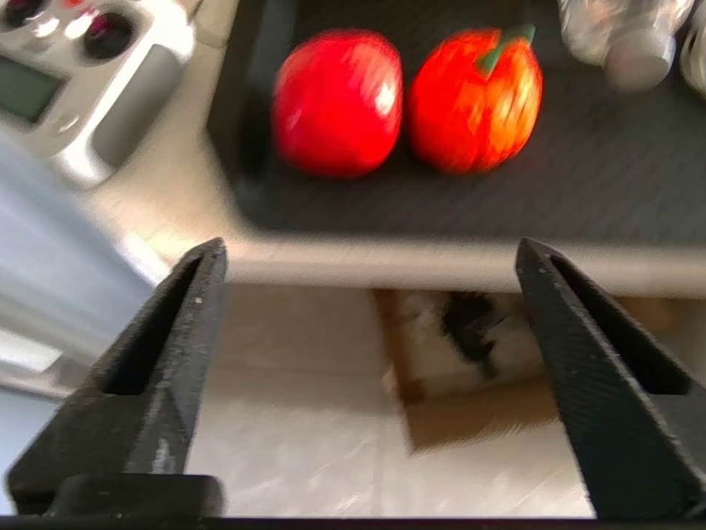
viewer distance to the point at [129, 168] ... 14 inches
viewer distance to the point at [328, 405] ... 44 inches
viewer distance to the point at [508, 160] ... 12 inches
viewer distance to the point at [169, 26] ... 14 inches
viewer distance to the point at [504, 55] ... 11 inches
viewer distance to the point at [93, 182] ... 14 inches
